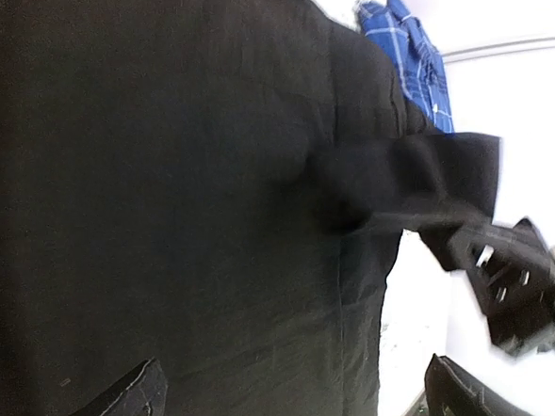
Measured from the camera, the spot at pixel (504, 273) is 19 centimeters away.
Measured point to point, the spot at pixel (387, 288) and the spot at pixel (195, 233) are 28 centimeters apart.
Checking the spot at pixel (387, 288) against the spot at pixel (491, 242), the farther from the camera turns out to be the spot at pixel (387, 288).
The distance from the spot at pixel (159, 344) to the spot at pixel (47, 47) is 17 centimeters.
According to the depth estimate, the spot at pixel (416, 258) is 45 centimeters from the camera.
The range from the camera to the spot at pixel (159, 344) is 16 centimeters.
